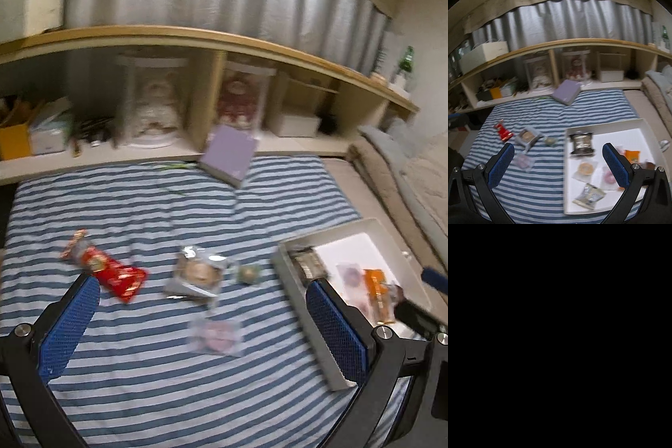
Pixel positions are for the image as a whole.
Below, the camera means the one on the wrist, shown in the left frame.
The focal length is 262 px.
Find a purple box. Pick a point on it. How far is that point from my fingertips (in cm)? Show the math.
Where the fingertips would meet: at (202, 279), depth: about 13.1 cm
Purple box: at (228, 156), depth: about 57.6 cm
Ahead = object depth - fingertip depth = 57.6 - 13.1 = 44.5 cm
Right of the fingertips: about 5.8 cm
Down from the fingertips: about -15.8 cm
Straight-line distance = sqrt(ahead^2 + right^2 + down^2) = sqrt(44.5^2 + 5.8^2 + (-15.8)^2) = 47.6 cm
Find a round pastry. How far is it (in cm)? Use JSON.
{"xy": [198, 274], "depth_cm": 37.9}
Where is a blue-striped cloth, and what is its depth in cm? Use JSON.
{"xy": [138, 376], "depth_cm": 27.0}
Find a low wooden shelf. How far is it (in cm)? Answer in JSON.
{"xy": [138, 36], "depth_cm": 38.1}
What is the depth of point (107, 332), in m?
0.302
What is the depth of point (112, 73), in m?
0.631
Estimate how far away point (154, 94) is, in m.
0.550
